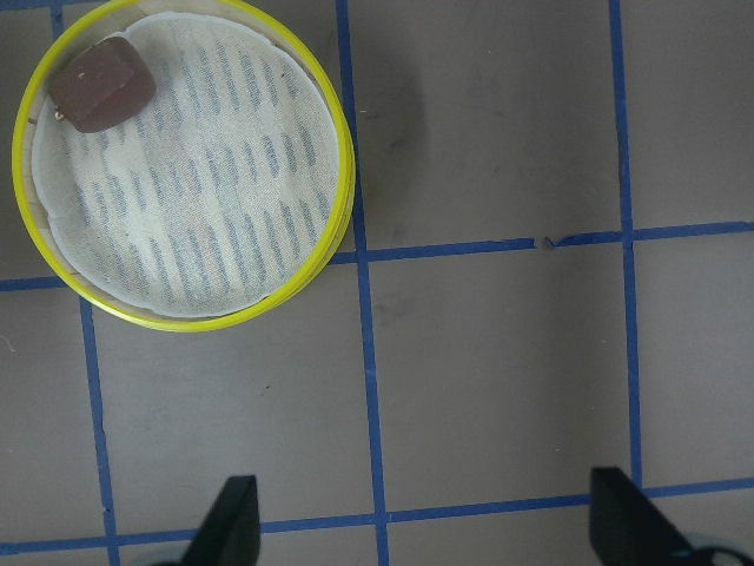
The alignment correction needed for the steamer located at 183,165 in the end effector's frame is 15.9 cm to the left and 12.2 cm up.
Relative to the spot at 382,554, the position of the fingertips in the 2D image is higher.
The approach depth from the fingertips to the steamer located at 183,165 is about 25.8 cm.
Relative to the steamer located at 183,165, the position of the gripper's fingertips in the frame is lower.
